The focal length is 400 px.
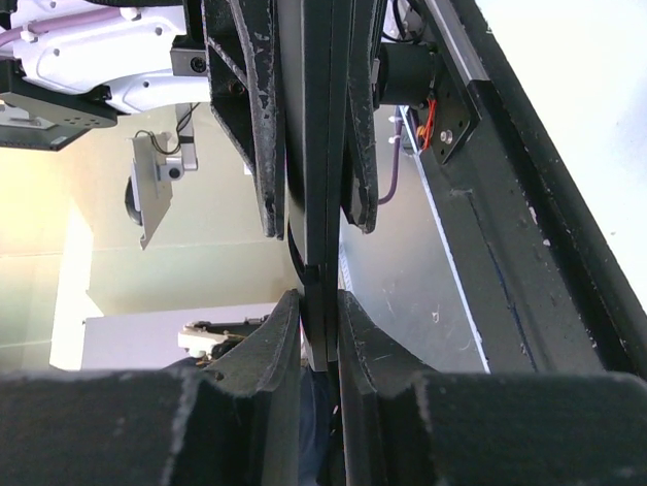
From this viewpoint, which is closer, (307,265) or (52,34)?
(307,265)

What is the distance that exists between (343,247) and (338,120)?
75.1 cm

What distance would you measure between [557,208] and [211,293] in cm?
175.8

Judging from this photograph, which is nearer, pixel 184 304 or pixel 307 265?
pixel 307 265

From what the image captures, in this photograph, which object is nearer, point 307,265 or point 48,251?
point 307,265

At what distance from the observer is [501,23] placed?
0.341m

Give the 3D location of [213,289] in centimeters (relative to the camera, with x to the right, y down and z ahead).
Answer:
(-51.0, 21.6, 187.7)

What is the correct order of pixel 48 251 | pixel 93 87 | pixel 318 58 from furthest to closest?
pixel 48 251
pixel 93 87
pixel 318 58

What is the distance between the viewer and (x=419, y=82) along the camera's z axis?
41.3 cm

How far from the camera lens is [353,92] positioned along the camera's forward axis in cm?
9.1

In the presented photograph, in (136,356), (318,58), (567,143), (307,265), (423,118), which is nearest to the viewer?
(318,58)

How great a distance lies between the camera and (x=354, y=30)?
82 millimetres

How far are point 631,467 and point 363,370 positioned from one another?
0.048m

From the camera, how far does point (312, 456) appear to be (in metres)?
0.929

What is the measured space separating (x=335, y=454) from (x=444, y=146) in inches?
31.42

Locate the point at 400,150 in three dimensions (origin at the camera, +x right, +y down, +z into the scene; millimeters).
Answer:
(102, -123, 537)

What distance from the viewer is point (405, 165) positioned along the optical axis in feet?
1.730

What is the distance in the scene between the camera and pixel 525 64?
1.032 ft

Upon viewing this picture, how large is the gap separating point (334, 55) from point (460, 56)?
371mm

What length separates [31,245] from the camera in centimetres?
159.2

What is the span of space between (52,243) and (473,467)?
192.1cm

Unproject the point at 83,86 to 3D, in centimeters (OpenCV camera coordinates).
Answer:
(-19.5, -12.8, 32.8)

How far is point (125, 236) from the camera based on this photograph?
5.362ft
